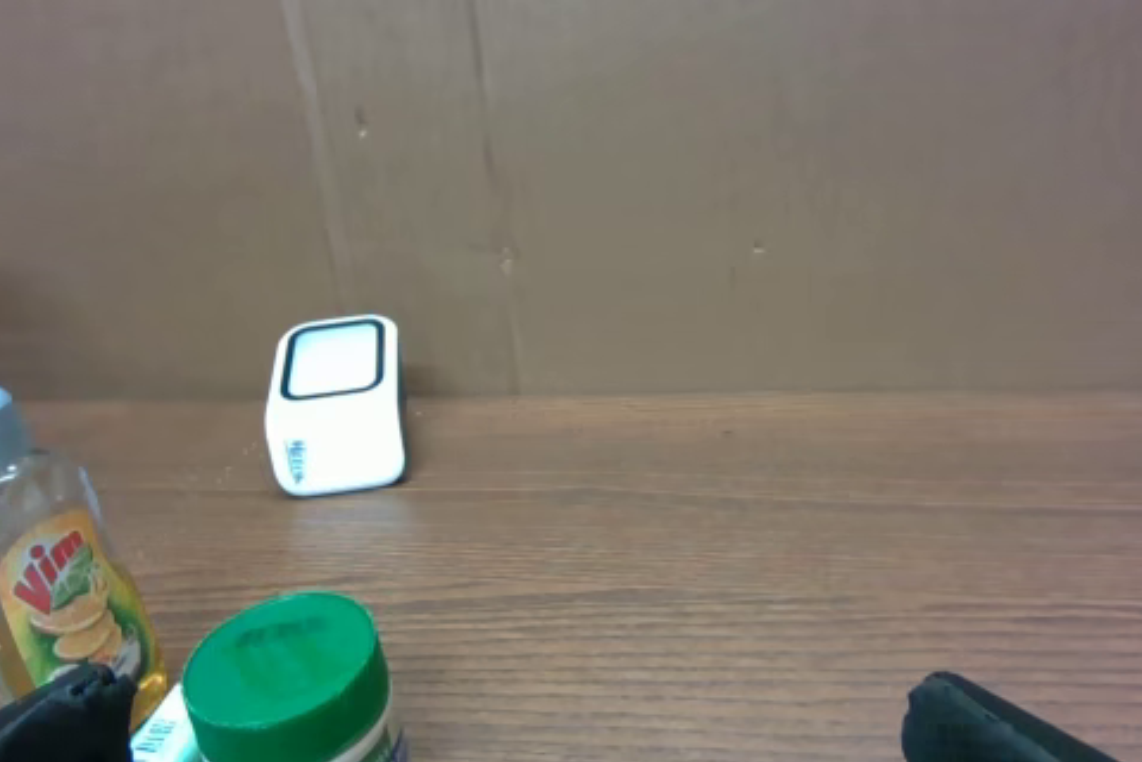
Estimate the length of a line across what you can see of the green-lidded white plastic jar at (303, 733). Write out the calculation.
True size ~ 6.0 cm
Edge pixels: (205, 759), (392, 710)
Size in pixels = sqrt((392 - 205)**2 + (759 - 710)**2) = 193 px
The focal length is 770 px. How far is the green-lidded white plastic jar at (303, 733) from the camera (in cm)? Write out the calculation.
Depth = focal length * true size / size in pixels = 770 * 6.0 / 193 = 23.9 cm
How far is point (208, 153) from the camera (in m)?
0.626
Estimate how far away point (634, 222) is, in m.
0.580
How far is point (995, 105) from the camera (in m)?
0.501
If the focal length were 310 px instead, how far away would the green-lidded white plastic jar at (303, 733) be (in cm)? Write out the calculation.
Depth = focal length * true size / size in pixels = 310 * 6.0 / 193 = 9.6 cm
